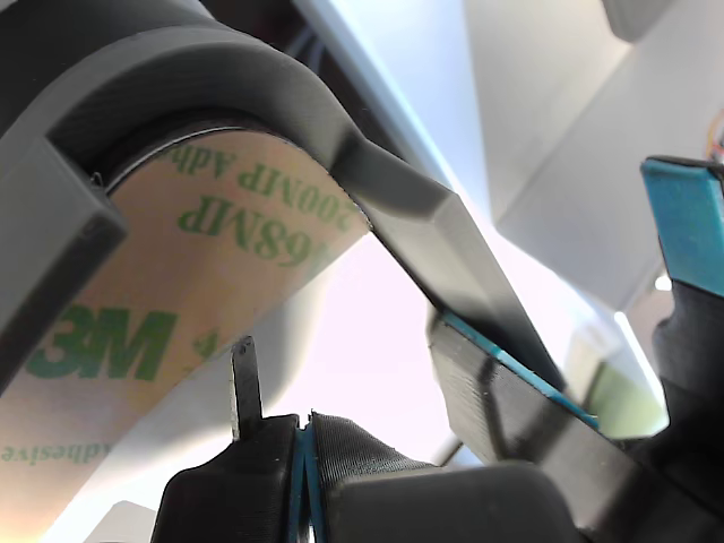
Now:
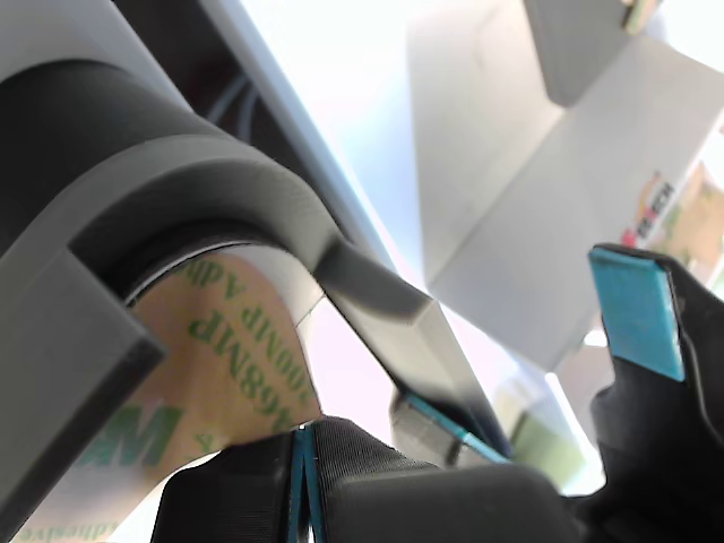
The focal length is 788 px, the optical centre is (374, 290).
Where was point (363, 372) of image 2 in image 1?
[393, 285]
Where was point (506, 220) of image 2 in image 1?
[573, 156]
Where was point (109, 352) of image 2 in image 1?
[66, 230]
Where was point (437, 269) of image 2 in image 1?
[504, 209]
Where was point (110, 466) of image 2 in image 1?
[97, 377]
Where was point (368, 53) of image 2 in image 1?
out of view
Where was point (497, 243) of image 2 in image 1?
[564, 180]
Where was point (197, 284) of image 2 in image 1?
[185, 172]
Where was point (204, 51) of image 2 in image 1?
out of view
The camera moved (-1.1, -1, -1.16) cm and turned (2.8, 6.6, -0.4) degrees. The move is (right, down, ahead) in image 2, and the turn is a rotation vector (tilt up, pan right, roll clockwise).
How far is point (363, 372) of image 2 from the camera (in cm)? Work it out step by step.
Same point in image 1: (393, 285)
Lens distortion: small
Without the rotation = (393, 285) rotated by (-2.8, -6.6, 0.4) degrees = (302, 323)
Disparity in x = 302 − 363 = -61 px
Pixels from centre = 302 − 374 = -72 px
Depth = (focal length × move right − pixels from centre × move ahead) / disparity = (788 × (-1.1) − (-72) × (-1.16)) / (-61) = (-866.8 − 83.52) / (-61) = -950.32 / (-61) = 15.6 cm
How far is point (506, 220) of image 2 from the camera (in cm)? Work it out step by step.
Same point in image 1: (573, 156)
Lens distortion: too large to triangulate
Estimated depth ≈ 36.4 cm
